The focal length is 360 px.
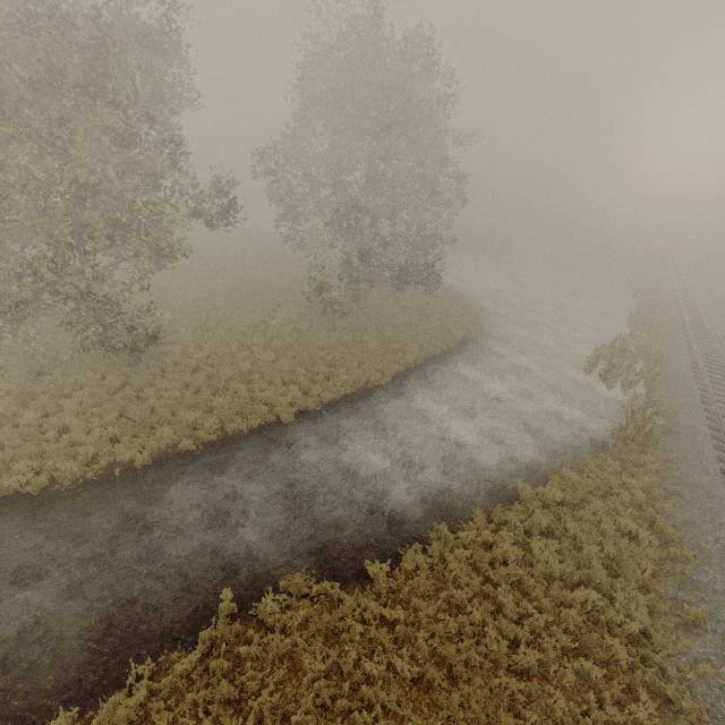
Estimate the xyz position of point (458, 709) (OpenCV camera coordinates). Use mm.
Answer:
(1834, 6652, 6945)

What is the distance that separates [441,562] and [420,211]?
23113 mm

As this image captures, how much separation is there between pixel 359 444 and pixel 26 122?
14.8 m

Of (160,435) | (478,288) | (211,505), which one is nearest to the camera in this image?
(211,505)

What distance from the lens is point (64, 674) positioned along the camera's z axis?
7.21 m

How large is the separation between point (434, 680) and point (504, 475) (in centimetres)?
769

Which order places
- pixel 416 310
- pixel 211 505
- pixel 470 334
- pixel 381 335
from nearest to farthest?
pixel 211 505, pixel 381 335, pixel 470 334, pixel 416 310

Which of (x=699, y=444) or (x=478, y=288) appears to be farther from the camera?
(x=478, y=288)

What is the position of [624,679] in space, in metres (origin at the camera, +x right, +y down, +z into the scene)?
(5.79, 6.99, 8.01)

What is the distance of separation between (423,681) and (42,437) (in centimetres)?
1399

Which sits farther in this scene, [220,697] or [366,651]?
[366,651]

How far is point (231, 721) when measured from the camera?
21.6ft

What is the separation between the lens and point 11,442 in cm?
1205

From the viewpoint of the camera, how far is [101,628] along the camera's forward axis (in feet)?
26.2

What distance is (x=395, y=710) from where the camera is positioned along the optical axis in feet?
23.6

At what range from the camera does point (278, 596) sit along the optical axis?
8406 millimetres

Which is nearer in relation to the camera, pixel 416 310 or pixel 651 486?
pixel 651 486

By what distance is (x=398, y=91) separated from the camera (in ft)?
66.7

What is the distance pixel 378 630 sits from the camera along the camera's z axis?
824 cm

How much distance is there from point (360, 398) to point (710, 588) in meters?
12.9

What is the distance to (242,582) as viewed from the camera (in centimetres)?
916

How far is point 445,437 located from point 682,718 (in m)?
9.59
